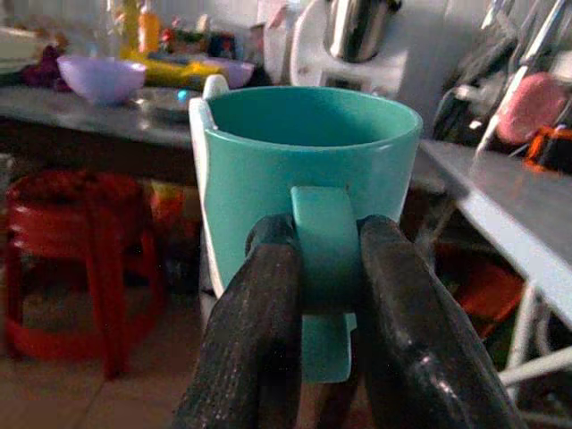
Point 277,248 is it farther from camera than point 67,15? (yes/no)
no

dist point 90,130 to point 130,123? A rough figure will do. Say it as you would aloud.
six centimetres

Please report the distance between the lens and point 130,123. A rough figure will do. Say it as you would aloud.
fifty-seven centimetres

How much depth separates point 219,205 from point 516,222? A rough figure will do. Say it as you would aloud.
thirty-five centimetres

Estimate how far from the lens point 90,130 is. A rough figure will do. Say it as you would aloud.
fifty-five centimetres

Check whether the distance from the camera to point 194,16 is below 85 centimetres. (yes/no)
no

